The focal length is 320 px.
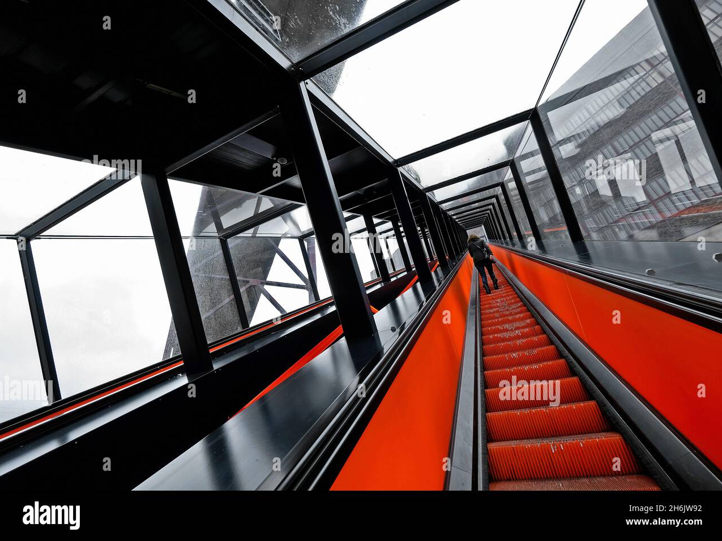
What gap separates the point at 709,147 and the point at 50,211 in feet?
23.2

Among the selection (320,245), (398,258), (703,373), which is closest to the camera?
(703,373)

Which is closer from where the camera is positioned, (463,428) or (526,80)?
(463,428)

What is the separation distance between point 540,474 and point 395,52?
3.87m

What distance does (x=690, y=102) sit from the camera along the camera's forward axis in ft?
7.39

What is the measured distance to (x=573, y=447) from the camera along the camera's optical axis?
2104 mm

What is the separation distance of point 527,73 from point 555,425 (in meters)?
4.58

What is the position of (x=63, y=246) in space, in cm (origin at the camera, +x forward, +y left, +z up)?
(553, 519, 42)

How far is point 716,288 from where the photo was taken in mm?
1650

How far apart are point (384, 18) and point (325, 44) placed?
562 mm

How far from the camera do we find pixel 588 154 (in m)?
4.29

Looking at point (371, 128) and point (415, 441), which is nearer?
point (415, 441)

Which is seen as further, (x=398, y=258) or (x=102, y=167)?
(x=398, y=258)

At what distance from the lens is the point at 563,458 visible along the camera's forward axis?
2114mm

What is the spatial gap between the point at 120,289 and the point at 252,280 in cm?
377

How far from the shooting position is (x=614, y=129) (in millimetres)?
3406

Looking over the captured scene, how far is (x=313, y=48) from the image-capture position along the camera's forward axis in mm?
2841

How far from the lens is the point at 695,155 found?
8.06 feet

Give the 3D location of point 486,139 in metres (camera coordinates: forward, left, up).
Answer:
(7.09, -2.82, 2.95)

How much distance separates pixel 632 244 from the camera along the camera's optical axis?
3663 mm

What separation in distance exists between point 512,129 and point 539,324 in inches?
173

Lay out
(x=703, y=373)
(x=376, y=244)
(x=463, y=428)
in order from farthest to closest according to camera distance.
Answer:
(x=376, y=244), (x=463, y=428), (x=703, y=373)
